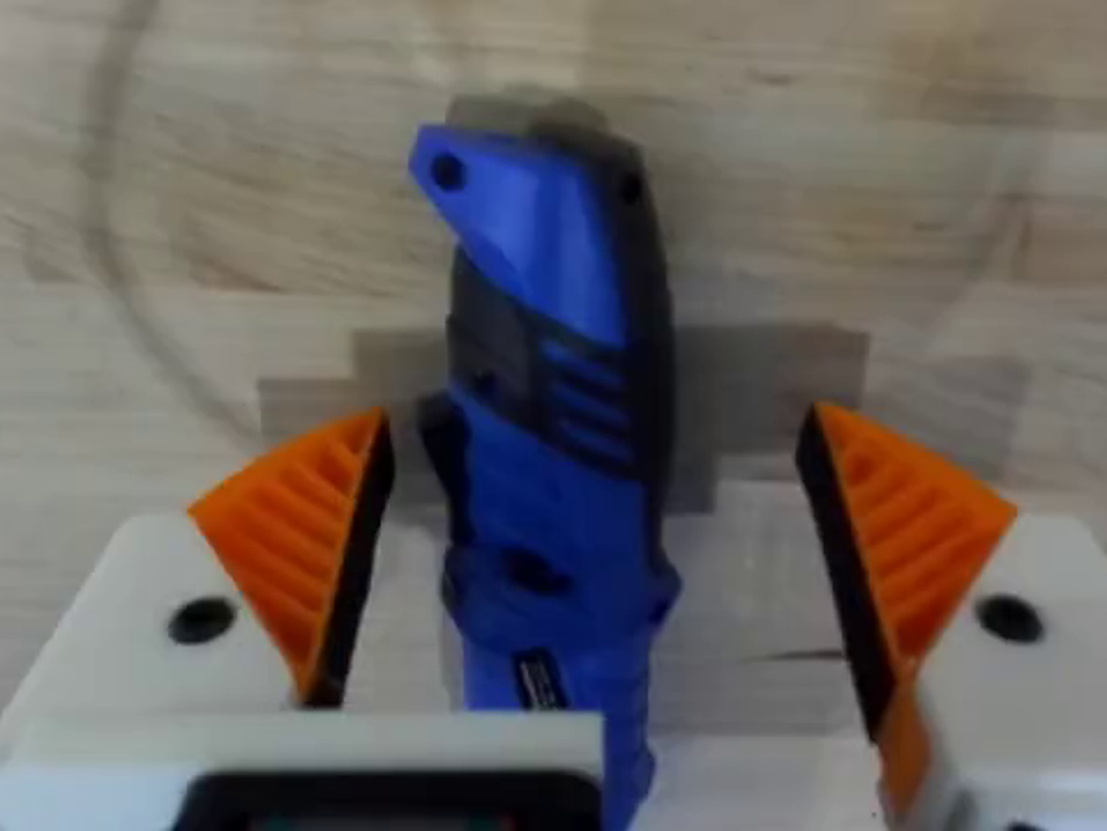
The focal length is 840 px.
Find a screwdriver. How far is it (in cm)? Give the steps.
Location: (538, 439)
Endpoints: (433, 469), (671, 460)
Apparent size = sqrt((671 - 433)^2 + (469 - 460)^2) = 238 px
Real size ≈ 5.1 cm
Depth = focal length * real size / apparent size = 840 * 5.1 / 238 = 18.0 cm
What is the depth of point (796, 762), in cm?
26.8
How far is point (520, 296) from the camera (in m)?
0.159
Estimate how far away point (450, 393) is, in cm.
17.7
